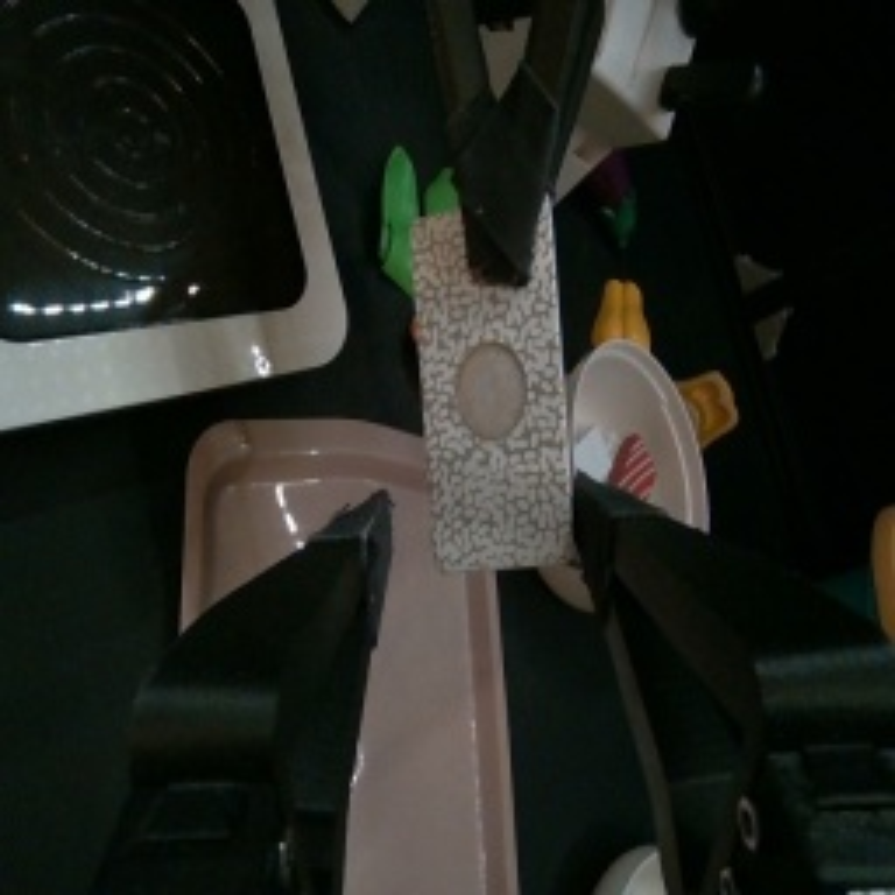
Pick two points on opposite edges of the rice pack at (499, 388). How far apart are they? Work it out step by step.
Real size ≈ 3.3 cm
Edges: (425, 395), (564, 383)
Apparent size = √((564 − 425)² + (395 − 383)²) = 140 px
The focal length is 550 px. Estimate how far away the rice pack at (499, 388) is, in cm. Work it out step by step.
Distance from the camera = focal length × real size / apparent size = 550 × 3.3 / 140 = 13.0 cm
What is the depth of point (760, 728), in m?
0.071
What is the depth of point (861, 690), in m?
0.071
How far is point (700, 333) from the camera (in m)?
0.471
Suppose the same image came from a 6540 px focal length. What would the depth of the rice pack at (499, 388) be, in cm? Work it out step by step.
Distance from the camera = focal length × real size / apparent size = 6540 × 3.3 / 140 = 154.2 cm
